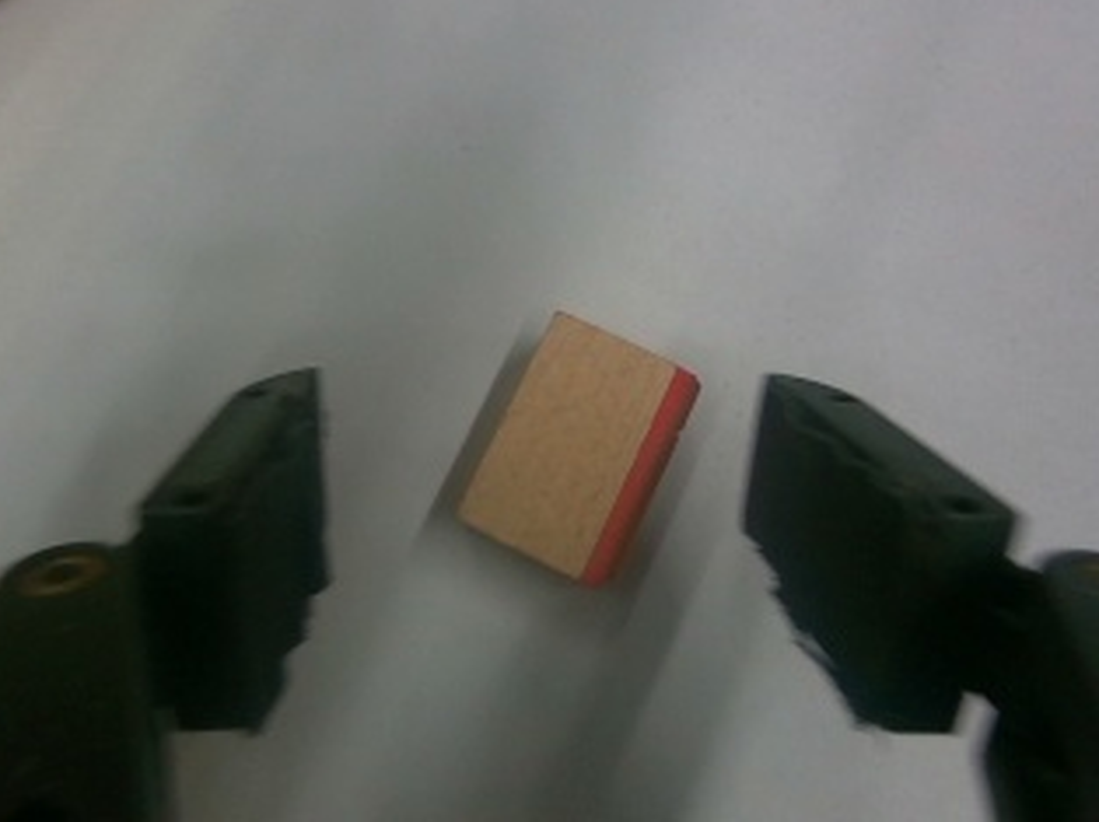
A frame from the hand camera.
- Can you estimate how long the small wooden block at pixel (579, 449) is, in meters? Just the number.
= 0.035
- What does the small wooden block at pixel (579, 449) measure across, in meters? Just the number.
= 0.024
